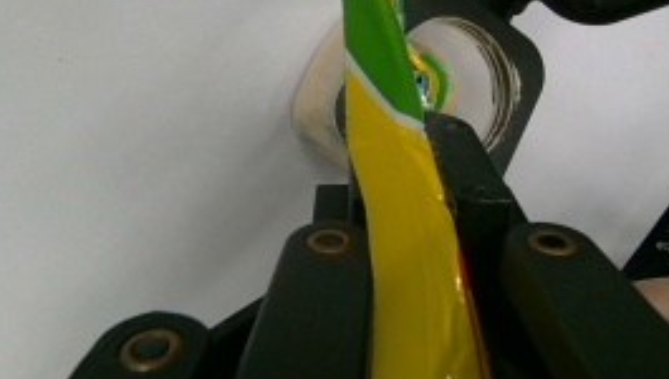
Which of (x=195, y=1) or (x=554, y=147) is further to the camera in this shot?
(x=554, y=147)

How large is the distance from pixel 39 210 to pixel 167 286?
0.064m

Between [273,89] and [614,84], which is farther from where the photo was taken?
[614,84]

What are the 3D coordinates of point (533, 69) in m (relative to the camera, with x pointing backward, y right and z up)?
(-0.216, 0.081, 0.049)

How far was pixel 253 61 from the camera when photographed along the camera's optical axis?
0.853 feet

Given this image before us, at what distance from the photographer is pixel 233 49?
10.07 inches

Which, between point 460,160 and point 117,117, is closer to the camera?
point 460,160

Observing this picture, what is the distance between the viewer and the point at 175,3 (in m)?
0.245

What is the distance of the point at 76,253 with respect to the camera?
0.803 feet

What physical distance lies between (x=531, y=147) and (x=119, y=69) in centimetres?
22.8

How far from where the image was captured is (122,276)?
0.252 m

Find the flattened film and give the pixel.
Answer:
(402, 213)

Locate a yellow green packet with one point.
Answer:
[410,94]

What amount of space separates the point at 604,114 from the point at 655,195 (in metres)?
0.072

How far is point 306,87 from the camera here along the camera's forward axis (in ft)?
0.869

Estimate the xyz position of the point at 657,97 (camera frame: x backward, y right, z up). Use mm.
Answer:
(-350, 213, 61)

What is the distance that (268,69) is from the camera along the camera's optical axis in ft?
0.862

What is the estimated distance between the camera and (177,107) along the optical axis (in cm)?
25.1

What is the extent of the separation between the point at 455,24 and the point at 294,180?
0.366 feet
